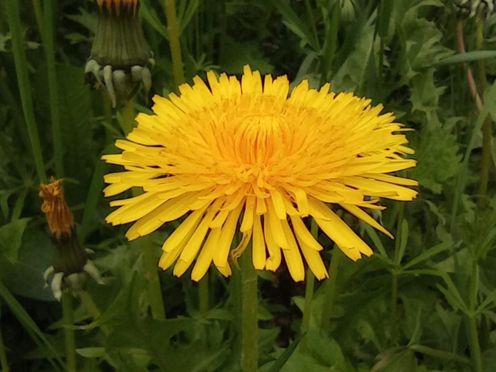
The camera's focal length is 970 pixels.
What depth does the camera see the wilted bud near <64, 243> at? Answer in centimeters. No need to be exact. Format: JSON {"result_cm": 16}
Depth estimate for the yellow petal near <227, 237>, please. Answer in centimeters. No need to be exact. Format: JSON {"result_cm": 14}
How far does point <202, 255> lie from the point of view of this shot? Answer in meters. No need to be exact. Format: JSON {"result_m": 0.14}
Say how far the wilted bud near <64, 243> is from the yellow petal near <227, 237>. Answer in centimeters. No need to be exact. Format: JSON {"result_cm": 4}
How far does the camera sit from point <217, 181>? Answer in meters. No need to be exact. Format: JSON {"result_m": 0.14}
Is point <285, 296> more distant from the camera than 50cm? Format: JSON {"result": false}
